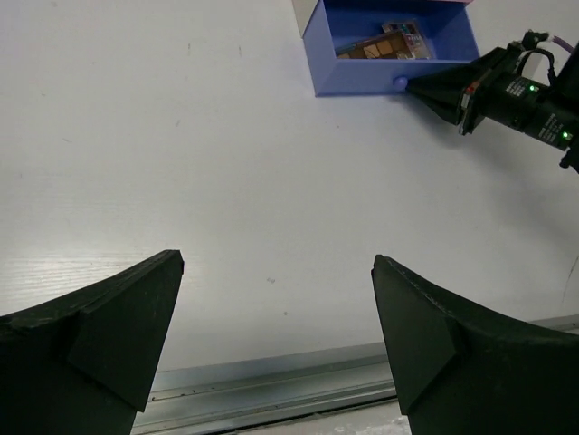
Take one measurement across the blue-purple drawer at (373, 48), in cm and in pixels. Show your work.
Real size ≈ 23.9 cm
Edges: (306, 48), (477, 48)
Apparent size = 477 − 306 = 171 px
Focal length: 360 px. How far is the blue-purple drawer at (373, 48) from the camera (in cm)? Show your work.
Distance = focal length × real size ÷ apparent size = 360 × 23.9 ÷ 171 = 50.3 cm
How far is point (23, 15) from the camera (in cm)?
38.8
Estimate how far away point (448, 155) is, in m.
0.514
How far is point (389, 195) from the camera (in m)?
0.471
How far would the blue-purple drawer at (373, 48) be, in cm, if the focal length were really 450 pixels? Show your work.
Distance = focal length × real size ÷ apparent size = 450 × 23.9 ÷ 171 = 62.9 cm
